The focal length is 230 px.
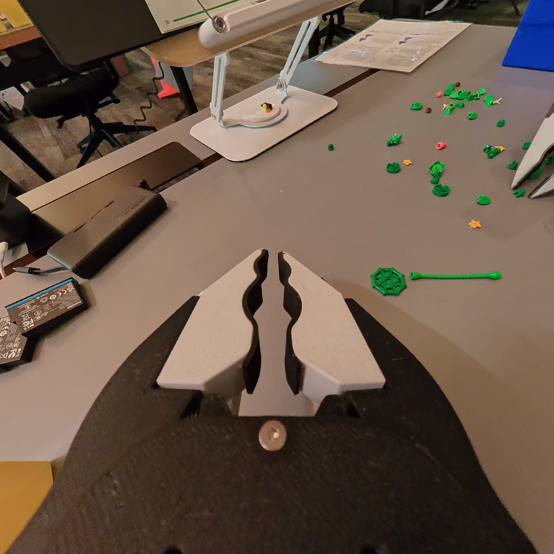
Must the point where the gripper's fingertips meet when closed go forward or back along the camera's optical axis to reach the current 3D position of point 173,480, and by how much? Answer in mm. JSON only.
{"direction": "back", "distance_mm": 109}

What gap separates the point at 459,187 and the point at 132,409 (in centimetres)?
34.3

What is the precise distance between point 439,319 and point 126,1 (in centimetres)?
36.7

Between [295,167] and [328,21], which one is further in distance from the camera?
[328,21]

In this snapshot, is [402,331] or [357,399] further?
[402,331]

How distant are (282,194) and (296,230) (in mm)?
63

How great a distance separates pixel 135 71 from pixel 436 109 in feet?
13.593

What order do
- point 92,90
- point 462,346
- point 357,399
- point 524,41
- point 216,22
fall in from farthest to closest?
1. point 92,90
2. point 524,41
3. point 216,22
4. point 462,346
5. point 357,399

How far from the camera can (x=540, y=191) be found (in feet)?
0.759

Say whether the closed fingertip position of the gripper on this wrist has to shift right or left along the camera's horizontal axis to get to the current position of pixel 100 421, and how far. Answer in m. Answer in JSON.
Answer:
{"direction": "left", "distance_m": 0.043}

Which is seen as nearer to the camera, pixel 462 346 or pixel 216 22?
pixel 462 346

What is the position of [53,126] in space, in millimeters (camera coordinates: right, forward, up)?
(-2248, 2338, 1511)

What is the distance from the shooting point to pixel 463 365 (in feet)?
0.550

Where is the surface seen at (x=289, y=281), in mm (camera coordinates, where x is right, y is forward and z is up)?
(6, 106, -2)

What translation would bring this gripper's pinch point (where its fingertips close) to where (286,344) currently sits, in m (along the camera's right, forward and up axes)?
(0.008, 0.038, -0.070)

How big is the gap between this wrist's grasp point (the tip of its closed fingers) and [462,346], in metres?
0.156

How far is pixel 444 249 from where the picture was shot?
0.221 meters

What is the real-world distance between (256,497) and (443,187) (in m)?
0.318

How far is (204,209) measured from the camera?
0.296 m

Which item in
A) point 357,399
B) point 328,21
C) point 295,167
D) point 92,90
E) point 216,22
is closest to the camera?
point 357,399

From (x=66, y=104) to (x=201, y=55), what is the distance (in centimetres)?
181.7

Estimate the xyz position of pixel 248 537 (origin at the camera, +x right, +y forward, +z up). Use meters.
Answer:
(-0.005, 0.038, -0.042)

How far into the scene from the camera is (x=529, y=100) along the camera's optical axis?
33.4 centimetres

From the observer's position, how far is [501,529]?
41 millimetres

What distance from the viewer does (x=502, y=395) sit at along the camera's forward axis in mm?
155

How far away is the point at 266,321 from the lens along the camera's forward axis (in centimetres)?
20.5

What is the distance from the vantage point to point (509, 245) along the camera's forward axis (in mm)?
215
